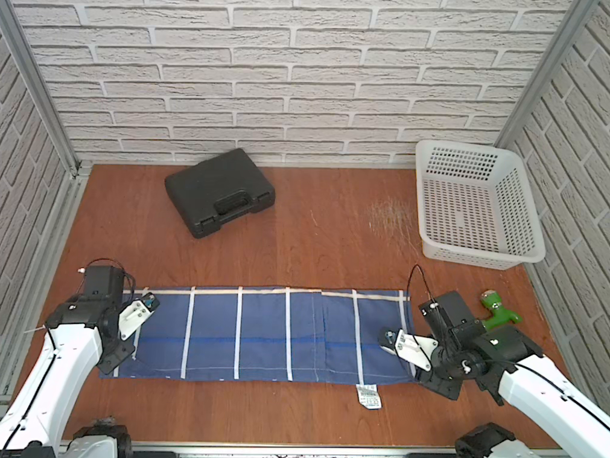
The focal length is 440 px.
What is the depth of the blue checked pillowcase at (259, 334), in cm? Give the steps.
Physical span ≈ 19.2 cm
Edge pixels: (259, 287), (259, 380)
Span in pixels = 380 − 287 = 93 px
Distance = focal length × physical span ÷ span in pixels = 440 × 19.2 ÷ 93 = 90.8 cm
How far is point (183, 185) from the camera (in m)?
1.133
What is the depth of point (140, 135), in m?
1.189
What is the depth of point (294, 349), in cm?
89.3
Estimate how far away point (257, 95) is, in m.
1.095
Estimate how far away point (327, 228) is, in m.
1.098
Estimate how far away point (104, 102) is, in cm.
111.0
